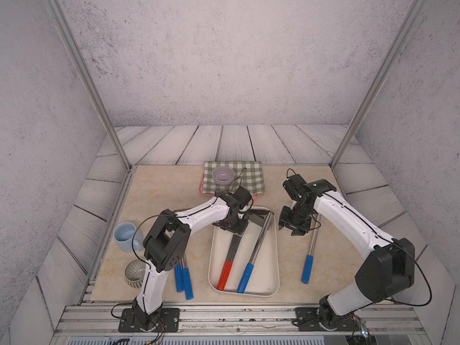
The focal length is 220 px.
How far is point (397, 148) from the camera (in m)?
0.827
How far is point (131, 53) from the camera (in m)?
0.837
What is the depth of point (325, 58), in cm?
85.3
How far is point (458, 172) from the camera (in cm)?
61.4
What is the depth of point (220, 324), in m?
0.739
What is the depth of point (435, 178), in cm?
68.1
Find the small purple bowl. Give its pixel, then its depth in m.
(220, 174), 1.140 m
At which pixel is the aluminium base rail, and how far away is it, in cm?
(383, 320), 75.9 cm
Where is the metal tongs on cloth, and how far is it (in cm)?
(244, 170), 118.7 cm
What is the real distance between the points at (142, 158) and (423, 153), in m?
1.229
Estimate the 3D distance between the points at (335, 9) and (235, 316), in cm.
110.8
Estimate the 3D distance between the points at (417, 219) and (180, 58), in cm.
103.9
